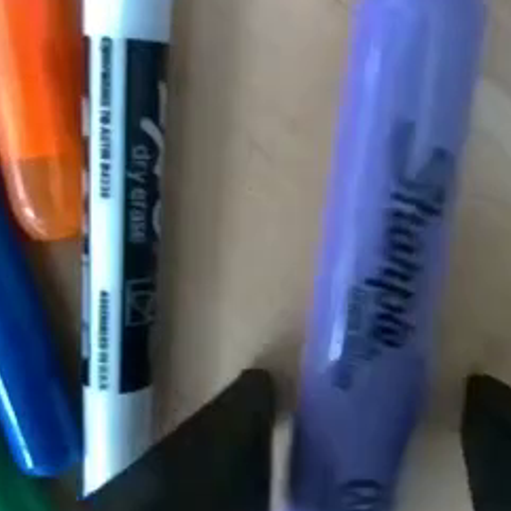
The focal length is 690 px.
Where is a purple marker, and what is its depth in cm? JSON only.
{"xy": [389, 285], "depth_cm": 7.6}
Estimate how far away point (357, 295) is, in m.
0.076
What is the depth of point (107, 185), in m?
0.078
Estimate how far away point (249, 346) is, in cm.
9.1
